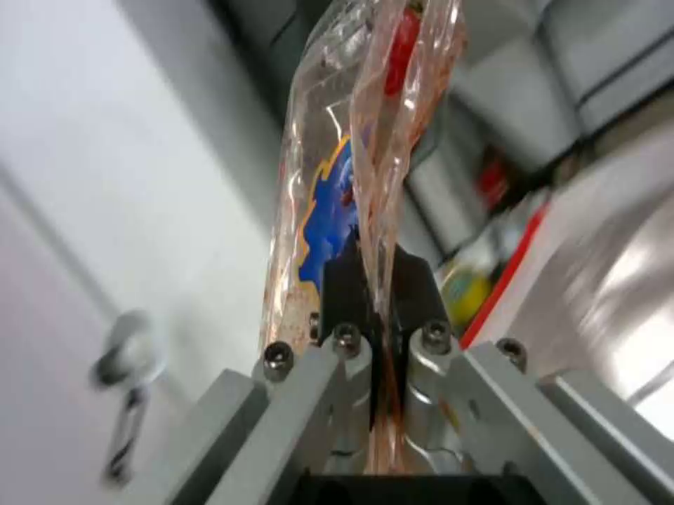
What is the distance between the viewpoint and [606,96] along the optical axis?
2.231 m

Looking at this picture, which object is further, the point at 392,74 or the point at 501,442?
the point at 392,74

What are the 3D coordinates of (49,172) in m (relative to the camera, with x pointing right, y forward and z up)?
(-0.657, 0.769, 0.139)

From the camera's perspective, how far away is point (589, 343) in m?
0.230

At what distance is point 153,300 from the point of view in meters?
0.857

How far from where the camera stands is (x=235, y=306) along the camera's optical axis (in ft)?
2.587

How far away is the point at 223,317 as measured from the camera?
81.2cm

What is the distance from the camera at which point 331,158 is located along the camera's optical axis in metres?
0.131

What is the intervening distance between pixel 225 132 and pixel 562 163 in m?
2.506

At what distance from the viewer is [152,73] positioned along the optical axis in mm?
615

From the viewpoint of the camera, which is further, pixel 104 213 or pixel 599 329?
pixel 104 213

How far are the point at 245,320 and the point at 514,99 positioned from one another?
2.320 m

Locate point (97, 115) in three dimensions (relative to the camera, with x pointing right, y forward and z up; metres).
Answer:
(-0.485, 0.680, 0.209)

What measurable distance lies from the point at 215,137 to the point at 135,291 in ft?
1.347

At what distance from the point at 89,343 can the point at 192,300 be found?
318 millimetres

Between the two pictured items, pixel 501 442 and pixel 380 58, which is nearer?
pixel 501 442

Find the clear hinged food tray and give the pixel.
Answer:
[326, 182]

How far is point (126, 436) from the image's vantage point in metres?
0.815
